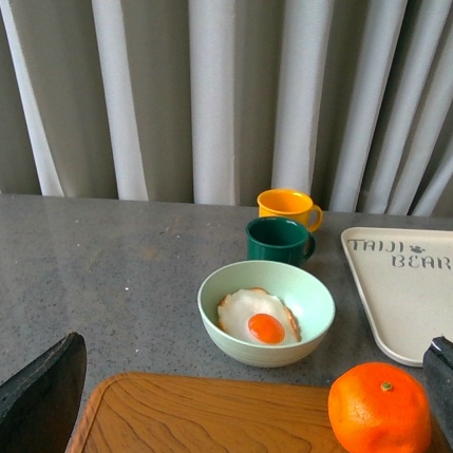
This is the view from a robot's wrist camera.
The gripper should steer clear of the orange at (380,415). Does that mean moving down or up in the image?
up

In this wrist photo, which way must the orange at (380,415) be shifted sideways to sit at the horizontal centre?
left

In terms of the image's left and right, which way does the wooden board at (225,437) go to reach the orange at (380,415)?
right

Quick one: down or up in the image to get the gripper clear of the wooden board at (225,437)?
up

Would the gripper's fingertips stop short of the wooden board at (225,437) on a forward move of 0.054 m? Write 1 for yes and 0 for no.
1

